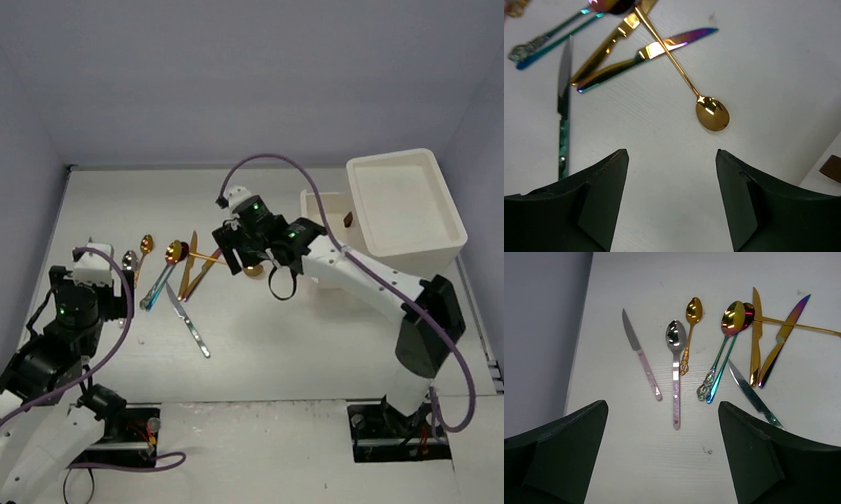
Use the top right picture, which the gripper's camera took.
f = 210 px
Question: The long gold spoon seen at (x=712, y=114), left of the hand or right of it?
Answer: right

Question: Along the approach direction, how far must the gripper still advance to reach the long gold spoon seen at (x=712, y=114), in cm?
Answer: Approximately 11.2 cm.

